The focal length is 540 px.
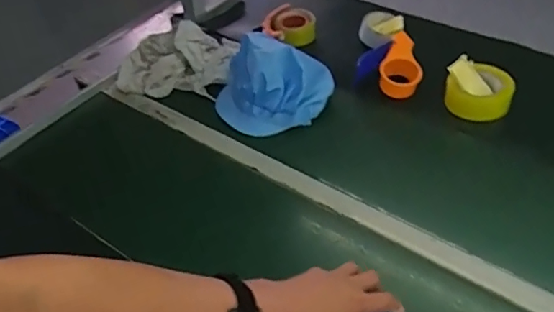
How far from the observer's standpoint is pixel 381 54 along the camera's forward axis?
114.7cm

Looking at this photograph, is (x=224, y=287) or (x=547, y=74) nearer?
(x=224, y=287)

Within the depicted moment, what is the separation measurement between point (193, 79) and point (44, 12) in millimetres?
323

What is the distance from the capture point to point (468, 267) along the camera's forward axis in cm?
81.0

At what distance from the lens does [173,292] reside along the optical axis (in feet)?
1.52

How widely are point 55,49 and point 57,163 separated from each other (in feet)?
1.08

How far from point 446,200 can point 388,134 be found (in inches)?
7.54

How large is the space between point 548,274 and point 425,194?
0.28m

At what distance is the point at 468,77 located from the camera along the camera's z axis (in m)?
1.07

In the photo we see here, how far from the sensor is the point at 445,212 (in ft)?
3.67

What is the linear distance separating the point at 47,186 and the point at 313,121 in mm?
539

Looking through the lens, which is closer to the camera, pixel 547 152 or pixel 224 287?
pixel 224 287

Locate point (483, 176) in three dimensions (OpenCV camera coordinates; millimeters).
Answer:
(420, 42, 1103)

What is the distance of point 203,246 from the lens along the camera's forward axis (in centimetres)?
101.9

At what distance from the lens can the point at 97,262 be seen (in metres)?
0.44

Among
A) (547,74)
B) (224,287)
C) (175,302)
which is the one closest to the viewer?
(175,302)

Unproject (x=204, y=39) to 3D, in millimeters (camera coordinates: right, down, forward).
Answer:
(-167, -270, 1251)

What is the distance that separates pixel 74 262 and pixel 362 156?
0.74 metres

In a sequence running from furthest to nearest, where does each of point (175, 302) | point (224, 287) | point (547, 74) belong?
1. point (547, 74)
2. point (224, 287)
3. point (175, 302)

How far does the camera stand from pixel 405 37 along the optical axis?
3.945 ft

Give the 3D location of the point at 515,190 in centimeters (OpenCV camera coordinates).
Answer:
(48.1, 6.9, 109.3)

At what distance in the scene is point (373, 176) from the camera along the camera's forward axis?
1.10 m

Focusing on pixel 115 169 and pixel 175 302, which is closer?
pixel 175 302
